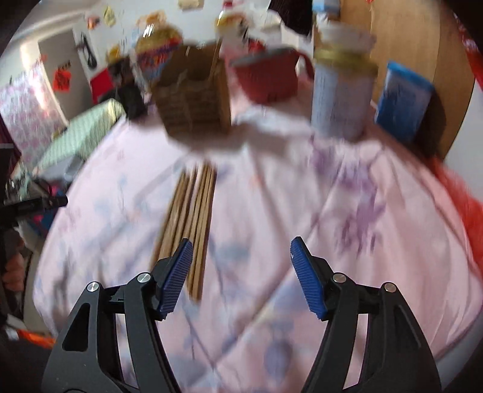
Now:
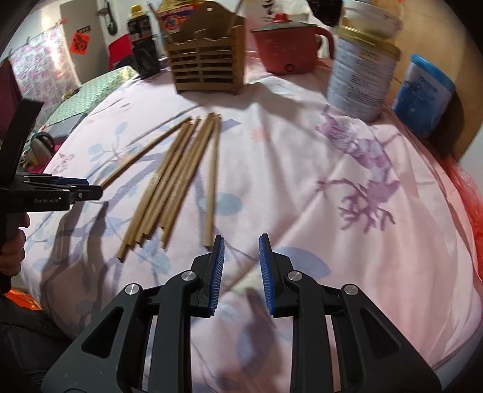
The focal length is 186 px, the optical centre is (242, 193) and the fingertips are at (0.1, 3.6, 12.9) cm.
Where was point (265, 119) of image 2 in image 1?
[257, 163]
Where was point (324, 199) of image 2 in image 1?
[319, 234]
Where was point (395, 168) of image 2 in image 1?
[381, 188]
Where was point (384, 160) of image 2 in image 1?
[369, 184]
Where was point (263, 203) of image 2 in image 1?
[267, 249]
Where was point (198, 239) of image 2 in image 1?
[217, 288]
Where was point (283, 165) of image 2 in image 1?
[280, 208]
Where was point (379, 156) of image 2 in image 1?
[365, 181]
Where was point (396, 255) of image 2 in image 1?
[386, 273]
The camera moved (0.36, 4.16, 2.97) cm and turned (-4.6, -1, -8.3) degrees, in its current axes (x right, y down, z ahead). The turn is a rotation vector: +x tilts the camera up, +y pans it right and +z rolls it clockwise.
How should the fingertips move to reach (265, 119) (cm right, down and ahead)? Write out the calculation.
In image 1: (257, 163)
Lens distortion: too large to triangulate
Estimated depth ≈ 26.6 cm
Right of the camera ≈ 3.6 cm
Down from the camera ≈ -11.3 cm
From the fingertips = (right, down, depth) − fingertips = (3.6, -11.3, 26.6) − (0.1, 3.6, 12.9) = (3.5, -14.9, 13.7) cm
Would the fingertips close on that exact spot? no
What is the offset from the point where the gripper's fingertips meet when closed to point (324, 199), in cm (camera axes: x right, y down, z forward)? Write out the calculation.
In image 1: (319, 234)
Lens distortion: too large to triangulate
Estimated depth ≈ 18.8 cm
Right of the camera ≈ 9.0 cm
Down from the camera ≈ 0.6 cm
From the fingertips = (right, down, depth) − fingertips = (9.0, 0.6, 18.8) − (0.1, 3.6, 12.9) = (8.9, -3.0, 5.9) cm
Would the fingertips close on that exact spot? no
